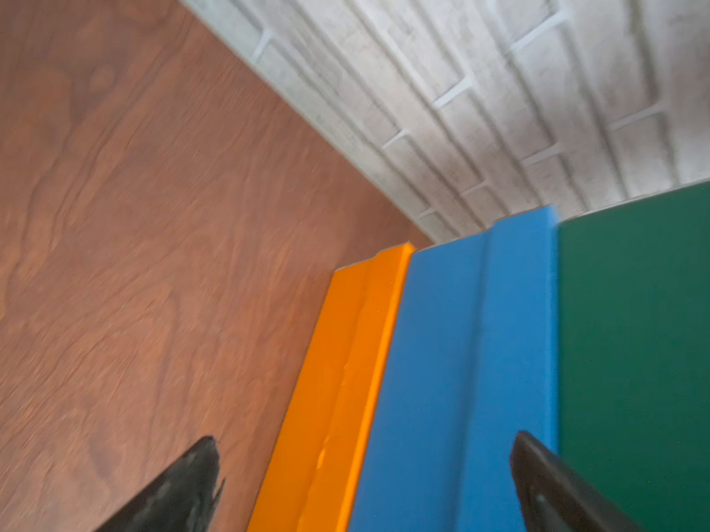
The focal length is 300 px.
> The bottom orange box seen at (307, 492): how far in front of the fingers, along the direction the hand points?
6.8 cm
> What two moves in the plane at right angles to the fingers would put the TCP in line with the bottom orange box?
4.5 cm to the left and 14.9 cm down
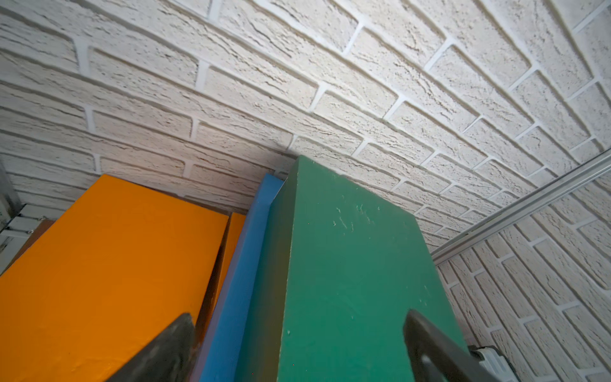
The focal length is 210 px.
> The orange box seen at (113, 272): how far in front of the fingers, along the direction the hand points?
18.6 cm
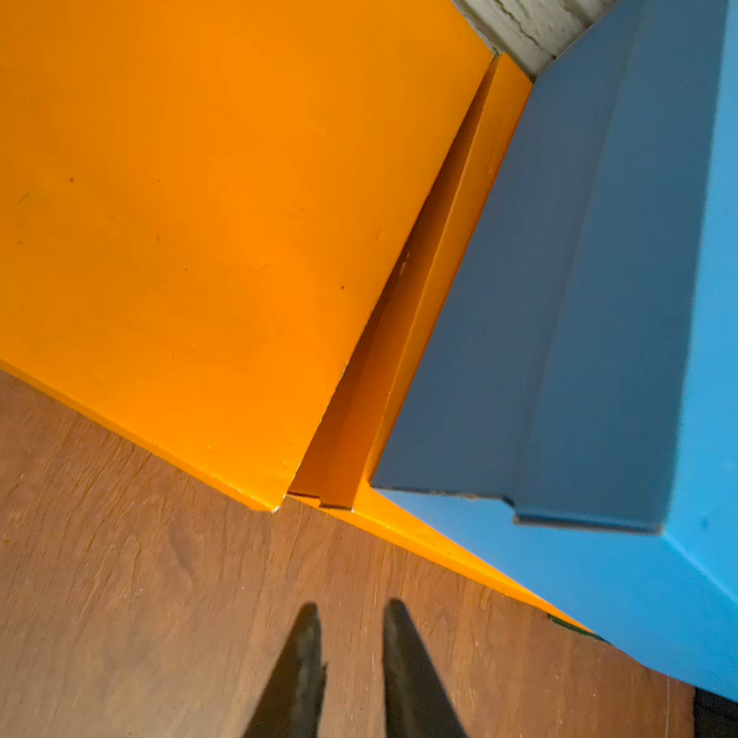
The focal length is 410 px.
> The orange box seen at (128, 190): how far in front of the fingers, along the direction the hand points?
12.1 cm
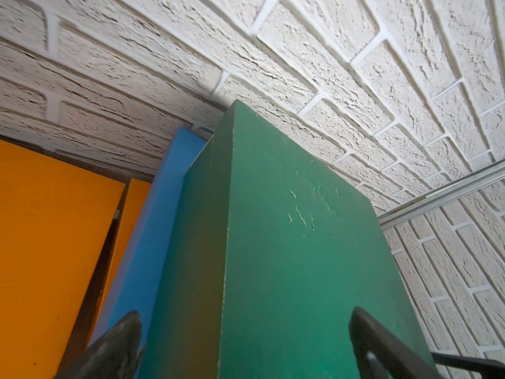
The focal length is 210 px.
> The orange box seen at (32, 208): how far in front of the fingers, along the direction the hand points?
17.0 cm
